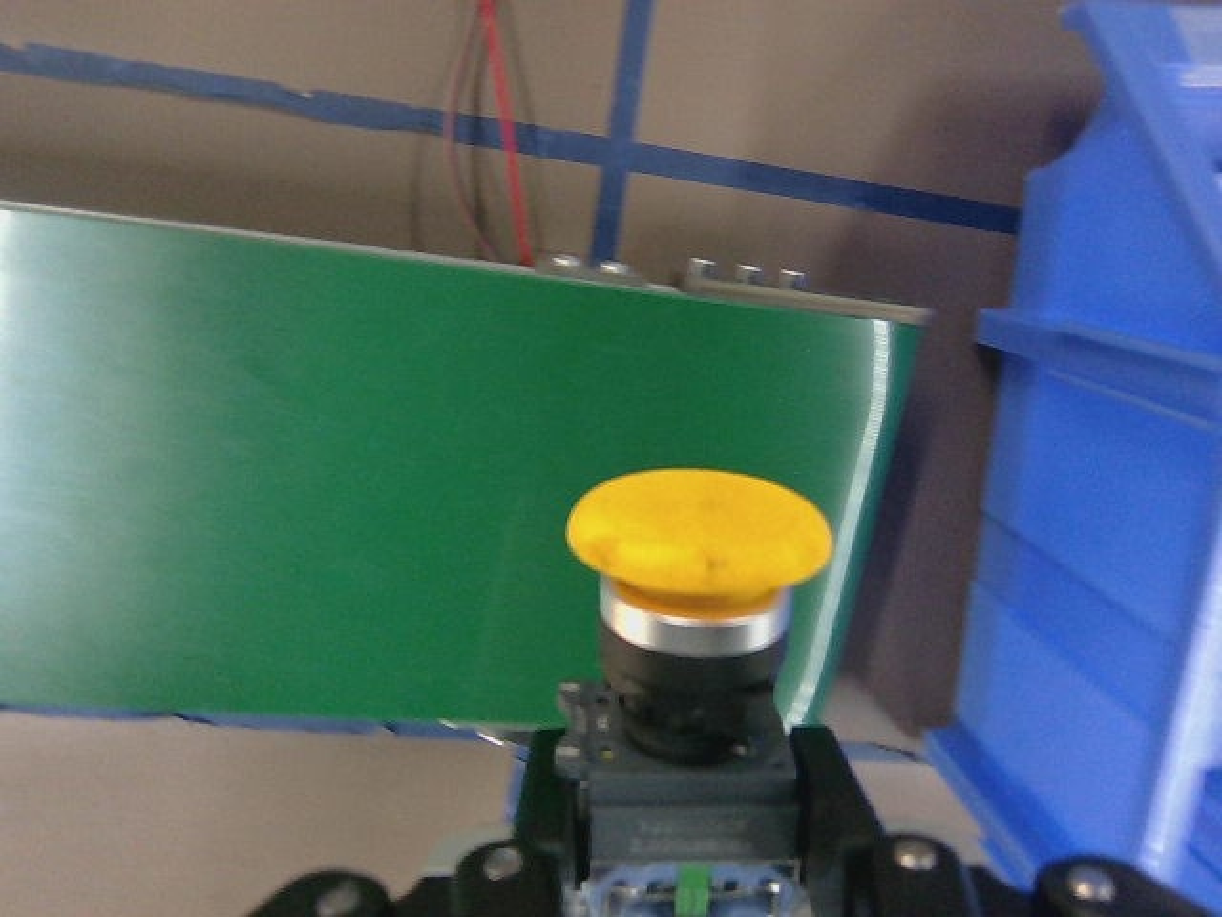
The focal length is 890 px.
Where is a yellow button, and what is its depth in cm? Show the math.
Position in the image: (694, 535)
Edge pixels: (567, 526), (830, 553)
Size in pixels = √((830 - 567)² + (553 - 526)²) = 264 px
Actual size ≈ 4.2 cm
Distance = focal length × actual size / size in pixels = 890 × 4.2 / 264 = 14.2 cm
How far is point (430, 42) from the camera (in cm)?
29.9
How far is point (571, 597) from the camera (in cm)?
29.0
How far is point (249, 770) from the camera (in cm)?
37.0
